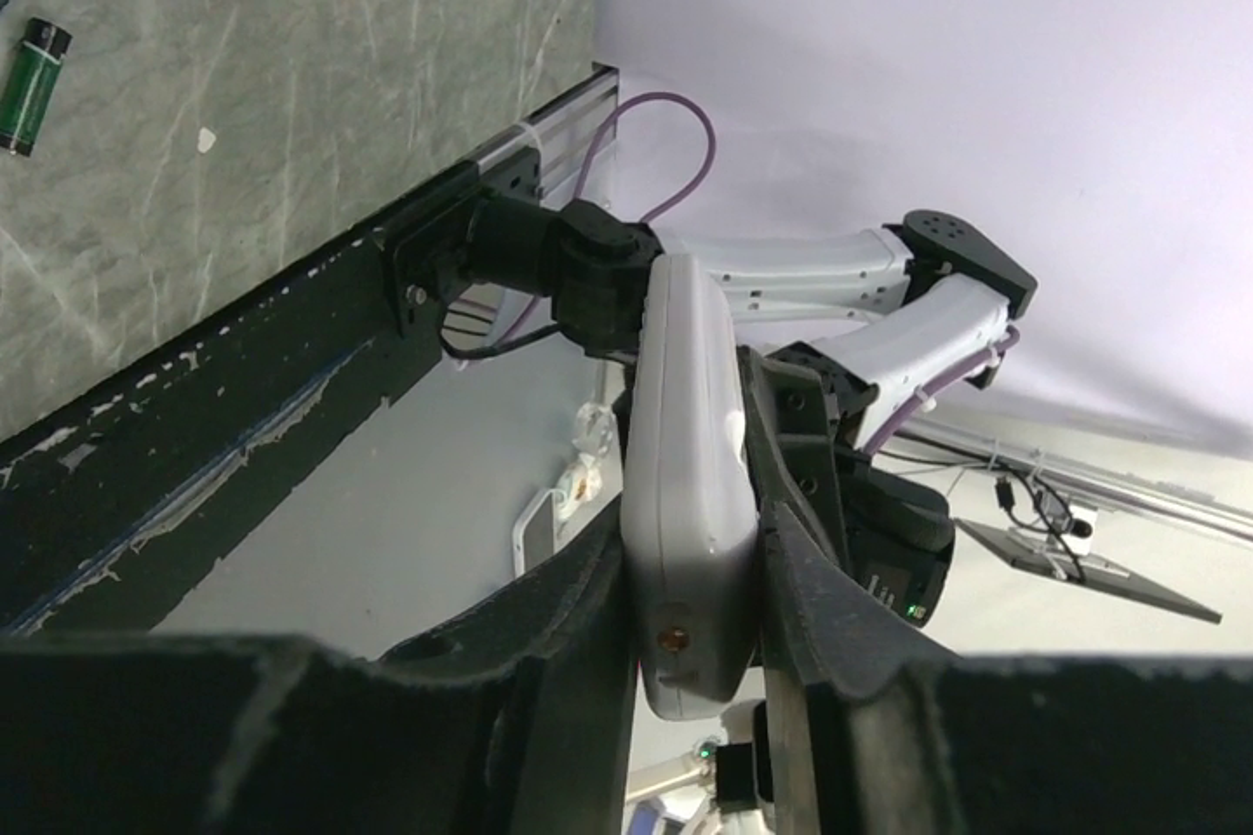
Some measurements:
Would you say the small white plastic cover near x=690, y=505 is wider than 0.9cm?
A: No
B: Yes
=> B
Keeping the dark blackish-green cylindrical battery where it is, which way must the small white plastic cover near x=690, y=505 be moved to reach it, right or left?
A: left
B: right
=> A
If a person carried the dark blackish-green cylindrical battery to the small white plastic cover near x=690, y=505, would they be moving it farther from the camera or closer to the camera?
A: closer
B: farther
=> A
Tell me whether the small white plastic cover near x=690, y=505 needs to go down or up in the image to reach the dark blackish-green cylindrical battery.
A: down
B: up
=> B
